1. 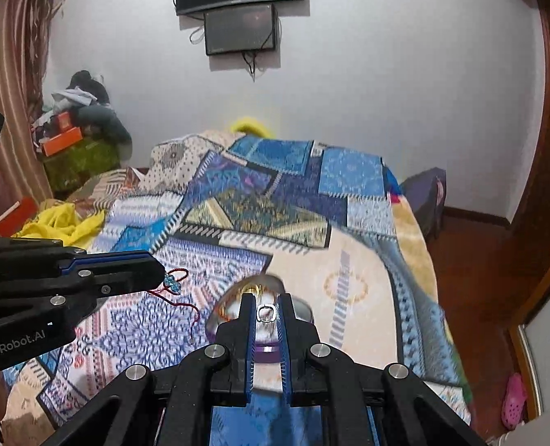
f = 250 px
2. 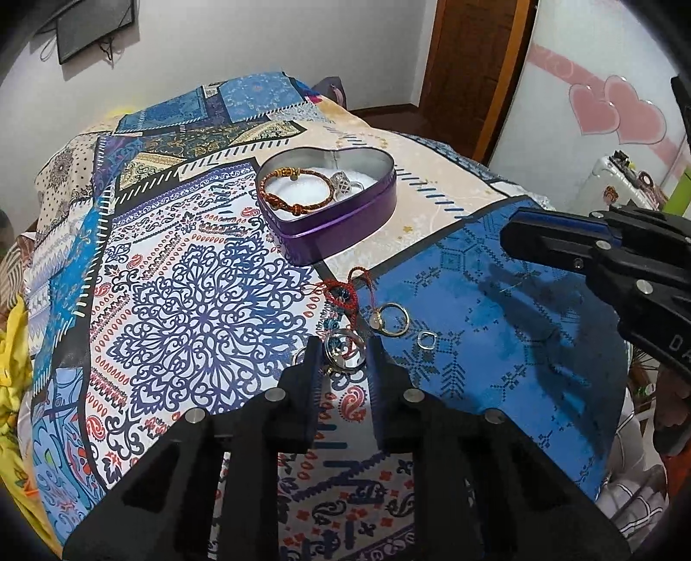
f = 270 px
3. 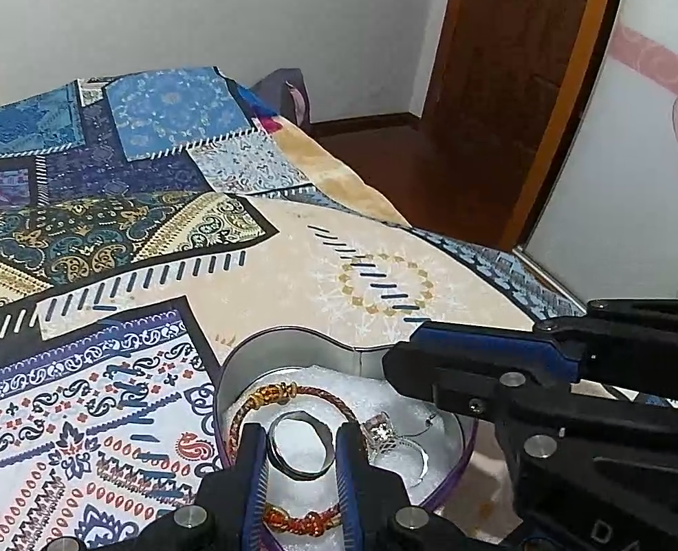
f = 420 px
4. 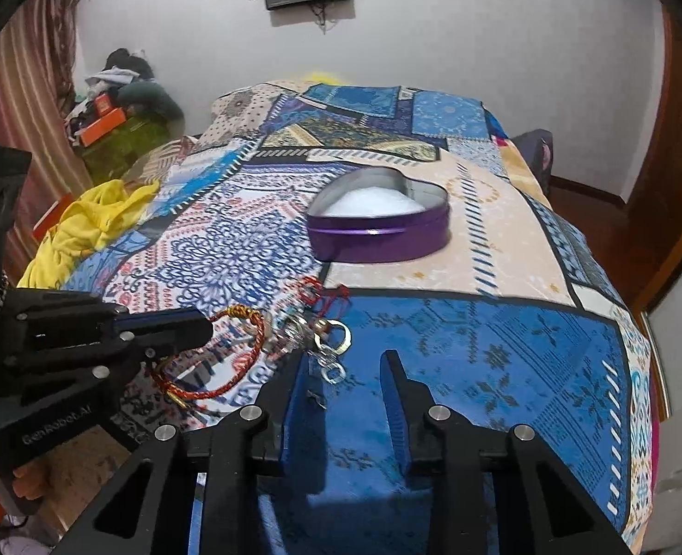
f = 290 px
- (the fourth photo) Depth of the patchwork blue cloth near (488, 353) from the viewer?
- 4.7 inches.
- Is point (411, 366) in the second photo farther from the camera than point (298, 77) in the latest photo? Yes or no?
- No.
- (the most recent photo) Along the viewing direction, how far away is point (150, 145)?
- 51.0 inches.
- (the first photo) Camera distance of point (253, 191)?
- 24.9 inches.
